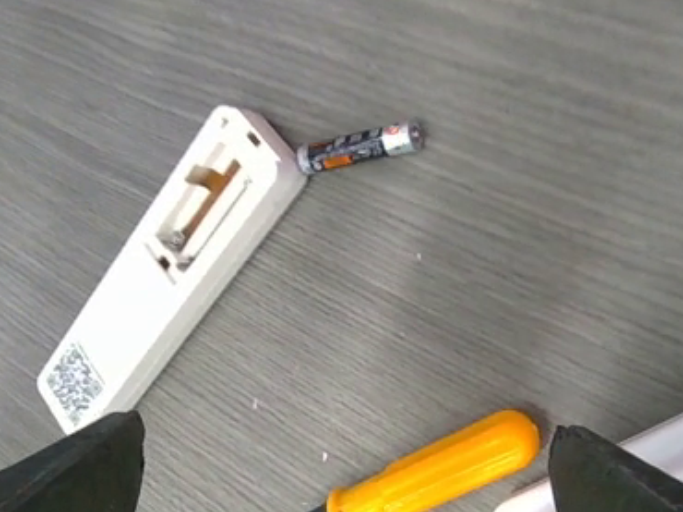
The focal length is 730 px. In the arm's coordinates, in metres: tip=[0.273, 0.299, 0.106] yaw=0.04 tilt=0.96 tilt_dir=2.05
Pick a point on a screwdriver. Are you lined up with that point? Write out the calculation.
Screwdriver: at (495, 446)
Spot straight below the gripper: (491, 400)
Gap right in the image ≈ 0.007 m
Gap up in the image ≈ -0.012 m
Image right, in the arm's axes = (cos(yaw), sin(yaw)) = (cos(0.04), sin(0.04)) = (0.999, 0.040)
Image up, in the arm's axes = (-sin(yaw), cos(yaw)) = (-0.040, 0.999)
Move = gap right * image right + gap up * image up = 0.007 * (0.999, 0.040) + (-0.012) * (-0.040, 0.999) = (0.007, -0.012) m
New position = tip + move = (0.273, 0.299) + (0.007, -0.012) = (0.280, 0.287) m
Distance to move = sqrt(0.007^2 + (-0.012)^2) = 0.014 m
Lined up (within 0.02 m)? 0.014 < 0.02, so yes
